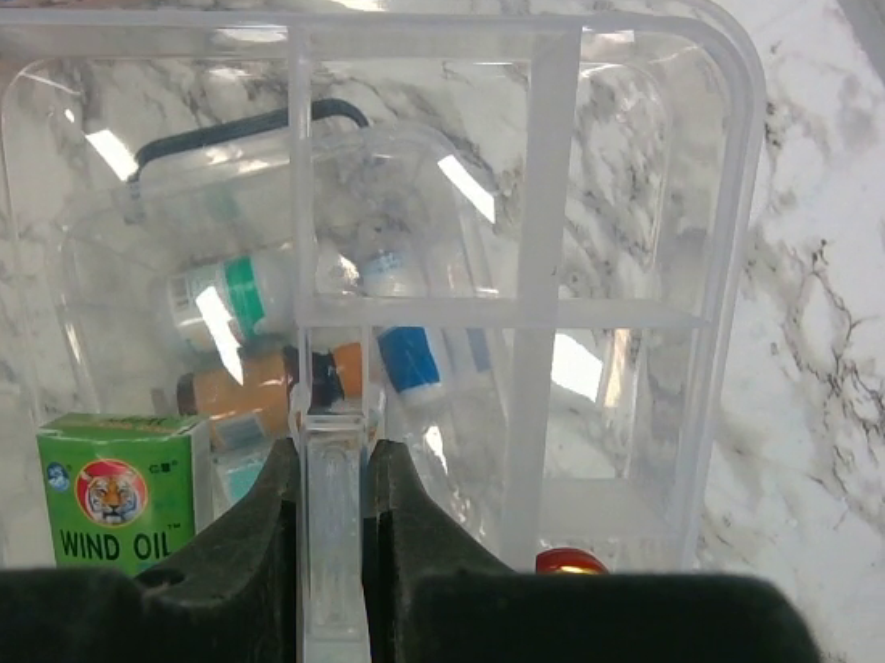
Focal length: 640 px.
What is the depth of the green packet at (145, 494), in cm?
13.3
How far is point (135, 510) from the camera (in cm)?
13.4
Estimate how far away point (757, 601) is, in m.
0.03
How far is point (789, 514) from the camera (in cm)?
37.9
